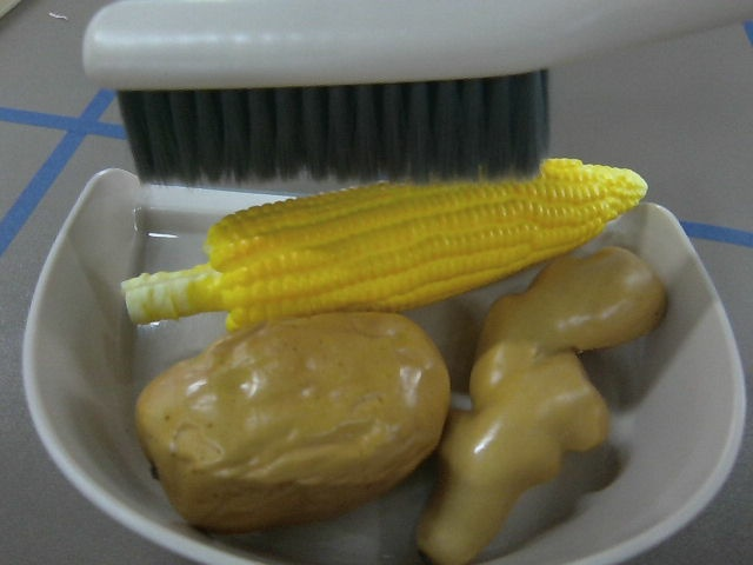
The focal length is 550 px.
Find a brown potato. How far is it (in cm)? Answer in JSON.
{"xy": [294, 413], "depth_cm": 14.2}
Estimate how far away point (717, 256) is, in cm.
25.9
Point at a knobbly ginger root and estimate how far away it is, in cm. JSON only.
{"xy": [530, 401], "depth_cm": 17.6}
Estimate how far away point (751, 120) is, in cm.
32.3
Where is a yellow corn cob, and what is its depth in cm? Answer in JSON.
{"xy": [401, 241], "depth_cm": 17.5}
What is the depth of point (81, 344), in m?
0.188
